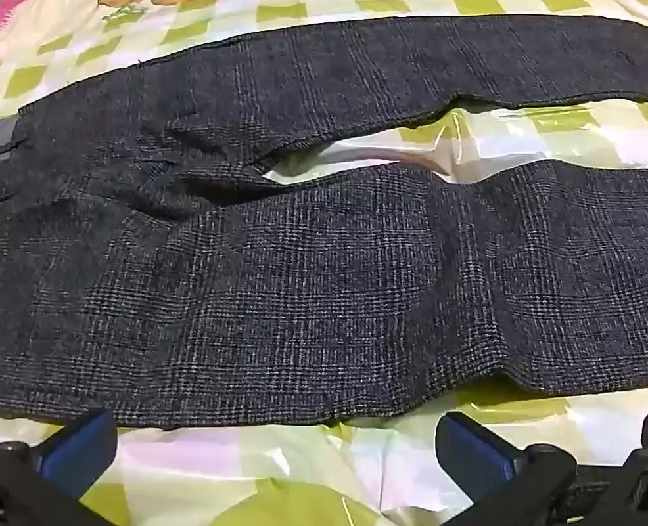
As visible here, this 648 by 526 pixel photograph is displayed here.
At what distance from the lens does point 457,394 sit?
207 millimetres

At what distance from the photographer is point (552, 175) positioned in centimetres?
29.3

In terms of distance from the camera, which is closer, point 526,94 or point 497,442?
point 497,442

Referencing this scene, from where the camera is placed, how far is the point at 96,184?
0.294 metres

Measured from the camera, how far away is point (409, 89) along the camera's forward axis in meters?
0.371

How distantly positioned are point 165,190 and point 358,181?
0.411ft

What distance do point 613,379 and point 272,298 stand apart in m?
0.182

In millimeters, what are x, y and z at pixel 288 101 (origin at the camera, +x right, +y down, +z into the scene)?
(-26, -128, 373)

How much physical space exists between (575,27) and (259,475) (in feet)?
1.663

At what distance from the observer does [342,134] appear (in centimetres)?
33.6

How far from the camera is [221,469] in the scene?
180 millimetres

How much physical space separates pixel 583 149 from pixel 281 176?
0.719 feet

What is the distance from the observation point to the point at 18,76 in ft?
1.648

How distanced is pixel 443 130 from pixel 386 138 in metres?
0.044

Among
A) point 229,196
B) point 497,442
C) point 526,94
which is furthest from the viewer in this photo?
point 526,94

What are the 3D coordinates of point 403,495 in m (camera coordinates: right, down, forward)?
(0.035, 0.095, 0.185)

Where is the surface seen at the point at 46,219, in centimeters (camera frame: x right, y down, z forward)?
(-17.8, -3.1, 28.1)

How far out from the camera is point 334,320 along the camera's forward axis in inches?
9.91

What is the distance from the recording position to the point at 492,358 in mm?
195

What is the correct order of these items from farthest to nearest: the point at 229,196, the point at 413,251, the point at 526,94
the point at 526,94, the point at 229,196, the point at 413,251

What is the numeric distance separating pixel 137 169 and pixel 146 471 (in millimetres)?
202

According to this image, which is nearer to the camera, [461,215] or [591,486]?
[591,486]

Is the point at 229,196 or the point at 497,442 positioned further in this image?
the point at 229,196
